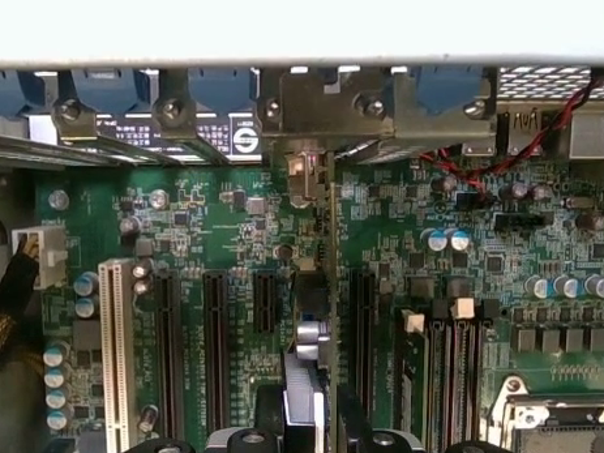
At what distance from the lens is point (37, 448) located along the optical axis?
8.35 inches

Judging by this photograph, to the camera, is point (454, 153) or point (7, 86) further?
point (454, 153)

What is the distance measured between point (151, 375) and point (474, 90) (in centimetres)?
17.6

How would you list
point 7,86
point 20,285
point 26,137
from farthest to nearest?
point 20,285
point 26,137
point 7,86

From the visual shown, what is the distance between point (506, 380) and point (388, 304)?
62 mm

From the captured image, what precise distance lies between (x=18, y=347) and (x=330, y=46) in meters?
0.193

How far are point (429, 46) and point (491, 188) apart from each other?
0.167 meters

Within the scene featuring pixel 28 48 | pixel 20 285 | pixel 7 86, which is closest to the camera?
pixel 28 48

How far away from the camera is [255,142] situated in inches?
8.37

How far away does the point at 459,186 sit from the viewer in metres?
0.218

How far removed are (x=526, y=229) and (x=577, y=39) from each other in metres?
0.172

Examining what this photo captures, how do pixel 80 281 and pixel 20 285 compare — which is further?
pixel 80 281

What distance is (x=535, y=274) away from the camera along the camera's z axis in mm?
225

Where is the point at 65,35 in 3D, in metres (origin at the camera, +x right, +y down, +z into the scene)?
(-0.028, -0.022, 0.059)

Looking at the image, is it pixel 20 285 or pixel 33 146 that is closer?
pixel 33 146

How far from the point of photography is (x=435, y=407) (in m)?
0.224

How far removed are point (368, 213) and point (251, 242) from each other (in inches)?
1.99

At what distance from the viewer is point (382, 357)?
0.223 m

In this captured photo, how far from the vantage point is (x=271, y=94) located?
10.2 centimetres

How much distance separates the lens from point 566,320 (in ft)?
0.744

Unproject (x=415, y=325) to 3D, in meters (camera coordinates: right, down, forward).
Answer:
(0.044, 0.039, 0.202)

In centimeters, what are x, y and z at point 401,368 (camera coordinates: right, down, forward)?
(4.3, 6.1, 22.2)

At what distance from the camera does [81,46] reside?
59 mm
